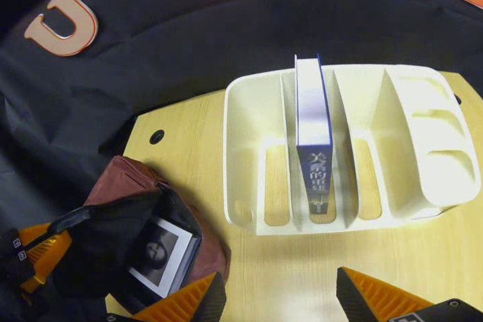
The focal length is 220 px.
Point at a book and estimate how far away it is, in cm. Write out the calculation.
Location: (312, 105)
Edge pixels: (296, 135), (331, 134)
Size in pixels = √((331 - 296)² + (135 - 134)²) = 35 px
Physical size ≈ 2.7 cm
Distance from the camera = focal length · physical size / size in pixels = 220 · 2.7 / 35 = 17.0 cm
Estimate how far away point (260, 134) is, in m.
0.426
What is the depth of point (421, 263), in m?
0.288
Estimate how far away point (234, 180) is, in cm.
31.3
